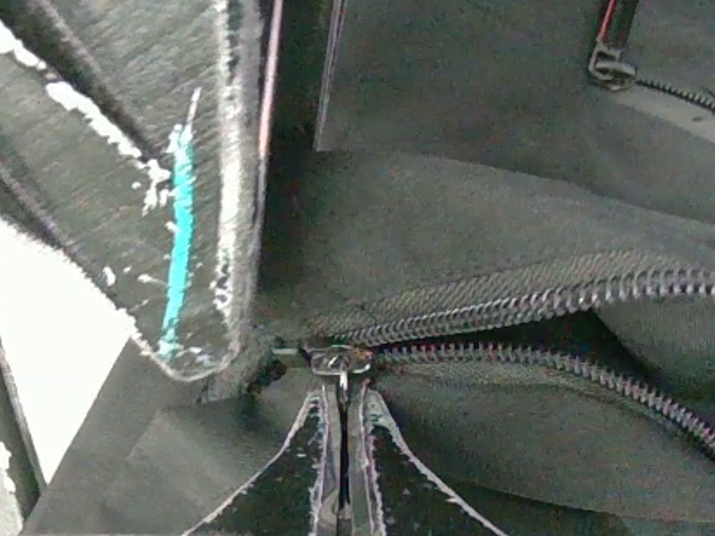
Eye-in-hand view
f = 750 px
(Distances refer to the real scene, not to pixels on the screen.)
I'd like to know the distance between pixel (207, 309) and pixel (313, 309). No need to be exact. 3 centimetres.
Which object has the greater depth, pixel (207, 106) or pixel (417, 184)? Pixel (417, 184).
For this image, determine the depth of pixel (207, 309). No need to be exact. 10 centimetres.
